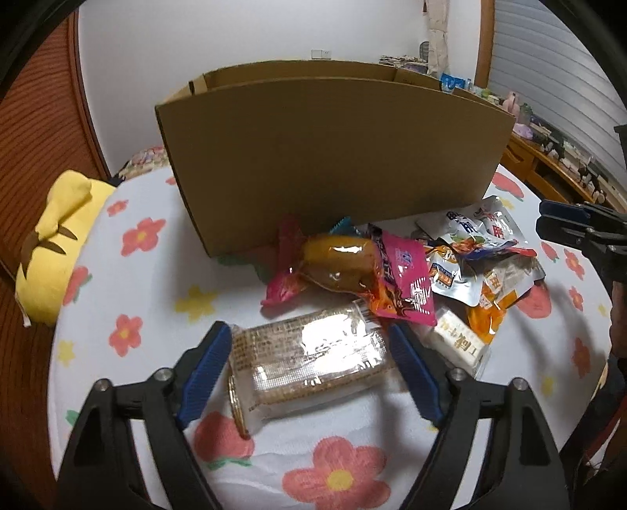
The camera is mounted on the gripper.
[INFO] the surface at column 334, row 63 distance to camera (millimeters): 266
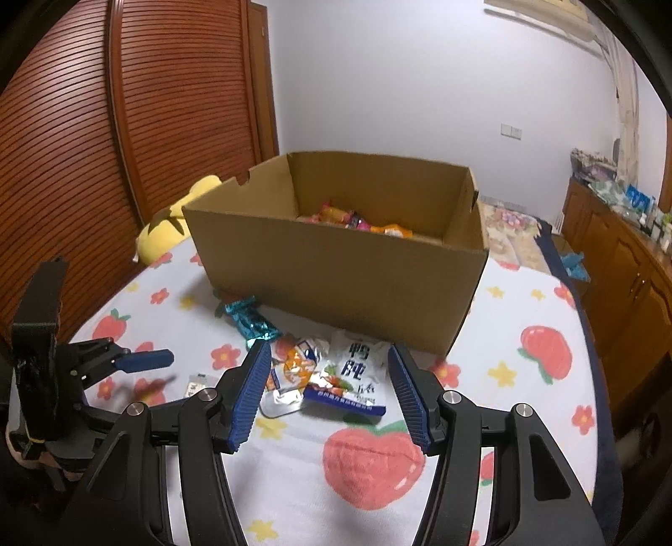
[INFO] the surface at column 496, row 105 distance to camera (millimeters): 1242
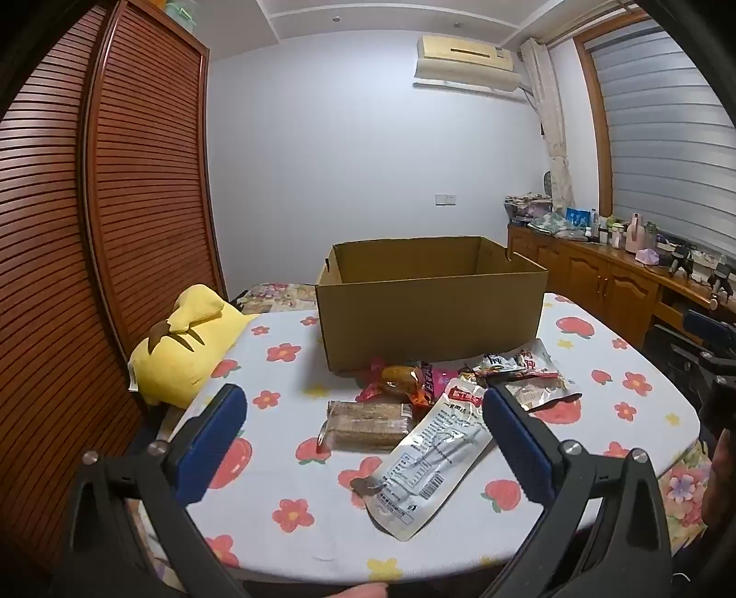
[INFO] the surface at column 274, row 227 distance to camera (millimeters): 2111
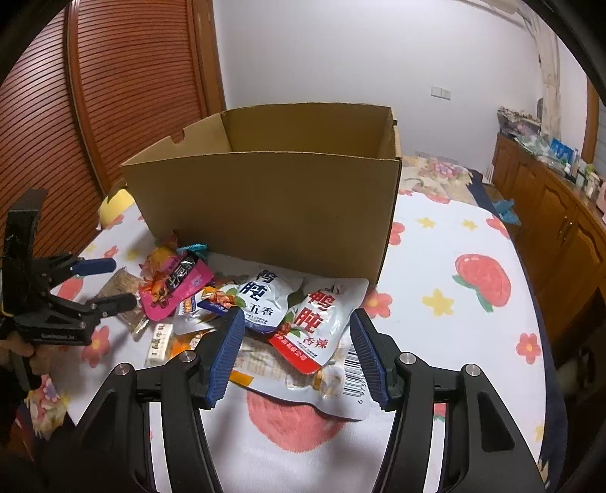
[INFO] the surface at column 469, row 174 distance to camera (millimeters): 983
